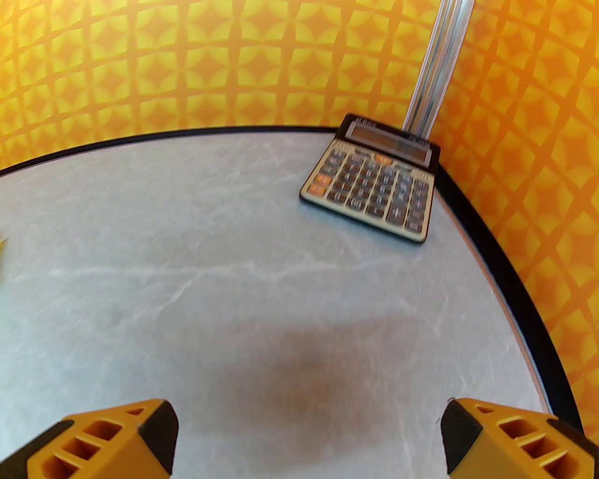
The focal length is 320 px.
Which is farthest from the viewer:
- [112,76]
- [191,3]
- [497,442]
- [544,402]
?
[112,76]

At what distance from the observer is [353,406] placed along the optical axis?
20.2 cm

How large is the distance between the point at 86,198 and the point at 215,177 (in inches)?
6.60

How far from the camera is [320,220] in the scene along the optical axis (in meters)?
0.323

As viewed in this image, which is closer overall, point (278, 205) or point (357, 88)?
point (278, 205)

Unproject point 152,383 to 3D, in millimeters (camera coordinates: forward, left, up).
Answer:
(192, 108, -91)

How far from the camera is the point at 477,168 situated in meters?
0.387

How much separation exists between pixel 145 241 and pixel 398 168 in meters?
0.301

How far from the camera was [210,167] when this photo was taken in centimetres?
36.2

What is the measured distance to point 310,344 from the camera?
0.231m

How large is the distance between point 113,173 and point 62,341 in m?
0.234

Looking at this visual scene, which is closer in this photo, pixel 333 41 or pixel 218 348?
pixel 218 348

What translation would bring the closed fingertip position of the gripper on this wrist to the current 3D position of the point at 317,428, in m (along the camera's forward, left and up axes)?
(0.100, -0.007, -0.067)

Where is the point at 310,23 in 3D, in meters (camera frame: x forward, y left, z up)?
(0.355, -0.010, 0.337)

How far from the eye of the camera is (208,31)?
1.094ft

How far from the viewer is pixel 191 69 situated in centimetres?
37.2

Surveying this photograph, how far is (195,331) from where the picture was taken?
225mm

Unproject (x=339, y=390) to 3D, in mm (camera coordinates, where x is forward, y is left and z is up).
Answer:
(210, -26, -96)

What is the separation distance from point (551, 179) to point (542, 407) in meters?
0.248

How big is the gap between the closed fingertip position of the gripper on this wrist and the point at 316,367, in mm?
134

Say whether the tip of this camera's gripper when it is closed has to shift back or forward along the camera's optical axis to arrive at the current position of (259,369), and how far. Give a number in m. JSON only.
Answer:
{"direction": "forward", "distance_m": 0.123}

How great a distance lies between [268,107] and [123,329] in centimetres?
38.7

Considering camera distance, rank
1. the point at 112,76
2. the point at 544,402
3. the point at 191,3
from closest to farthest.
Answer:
the point at 544,402 → the point at 191,3 → the point at 112,76

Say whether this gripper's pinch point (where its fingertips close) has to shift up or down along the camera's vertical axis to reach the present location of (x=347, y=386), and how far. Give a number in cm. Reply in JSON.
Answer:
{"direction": "down", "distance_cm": 4.5}

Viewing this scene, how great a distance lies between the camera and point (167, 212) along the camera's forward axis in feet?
0.993

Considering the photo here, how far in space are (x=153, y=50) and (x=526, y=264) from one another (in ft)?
1.894

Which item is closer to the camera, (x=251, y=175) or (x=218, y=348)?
(x=218, y=348)
